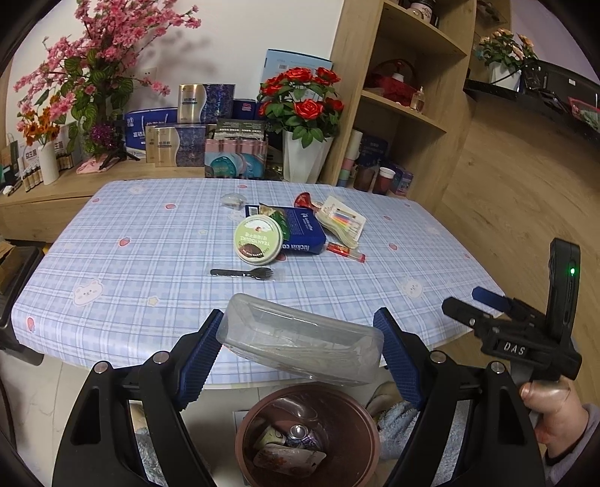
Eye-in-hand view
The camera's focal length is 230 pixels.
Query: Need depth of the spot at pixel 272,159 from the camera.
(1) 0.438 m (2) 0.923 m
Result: (2)
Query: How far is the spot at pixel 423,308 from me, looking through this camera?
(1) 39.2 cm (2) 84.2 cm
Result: (1)
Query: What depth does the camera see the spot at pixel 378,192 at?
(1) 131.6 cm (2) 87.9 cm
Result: (2)
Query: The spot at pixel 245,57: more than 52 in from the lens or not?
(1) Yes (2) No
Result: (2)
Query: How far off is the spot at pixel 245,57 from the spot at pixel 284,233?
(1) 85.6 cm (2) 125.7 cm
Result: (1)
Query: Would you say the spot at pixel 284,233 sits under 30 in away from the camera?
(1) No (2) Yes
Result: (2)
